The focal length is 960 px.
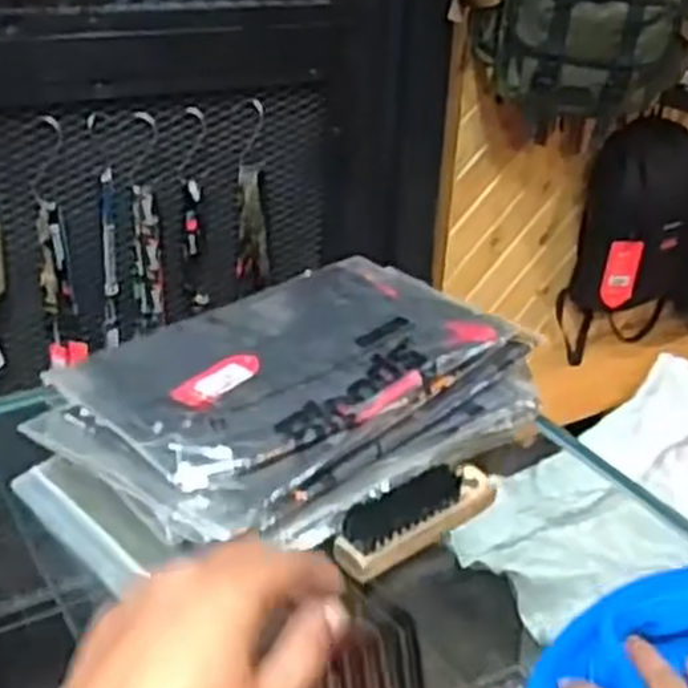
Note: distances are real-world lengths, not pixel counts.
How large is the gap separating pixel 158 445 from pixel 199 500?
0.06m

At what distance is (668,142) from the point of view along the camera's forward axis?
5.656 ft

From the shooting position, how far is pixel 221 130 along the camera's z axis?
142.9cm

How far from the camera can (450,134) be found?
1.65m

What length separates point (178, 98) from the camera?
4.529 feet

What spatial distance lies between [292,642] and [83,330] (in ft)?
3.62

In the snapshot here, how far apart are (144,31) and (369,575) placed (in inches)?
37.50

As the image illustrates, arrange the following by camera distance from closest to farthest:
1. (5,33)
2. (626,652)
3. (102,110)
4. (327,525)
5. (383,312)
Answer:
(626,652) < (327,525) < (383,312) < (5,33) < (102,110)

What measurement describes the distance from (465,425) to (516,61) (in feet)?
2.81

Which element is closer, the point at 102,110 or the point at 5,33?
the point at 5,33

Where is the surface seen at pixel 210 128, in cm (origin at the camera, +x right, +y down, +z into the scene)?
(-19.6, -32.0, 142.1)

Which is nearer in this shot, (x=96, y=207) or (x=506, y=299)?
(x=96, y=207)

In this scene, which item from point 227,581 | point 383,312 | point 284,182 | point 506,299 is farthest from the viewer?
point 506,299

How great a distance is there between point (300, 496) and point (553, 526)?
124.9 cm

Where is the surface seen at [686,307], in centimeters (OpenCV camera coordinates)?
(75.9, -8.0, 207.5)

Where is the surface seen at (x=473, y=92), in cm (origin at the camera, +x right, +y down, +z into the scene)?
(22.1, -42.9, 160.0)

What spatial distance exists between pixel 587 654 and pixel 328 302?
36.1 cm

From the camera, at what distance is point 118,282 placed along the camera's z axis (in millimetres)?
1465

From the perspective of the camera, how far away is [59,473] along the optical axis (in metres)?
0.67

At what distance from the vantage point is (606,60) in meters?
1.33

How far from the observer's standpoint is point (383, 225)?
1.66m

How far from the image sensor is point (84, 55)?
1.27 metres
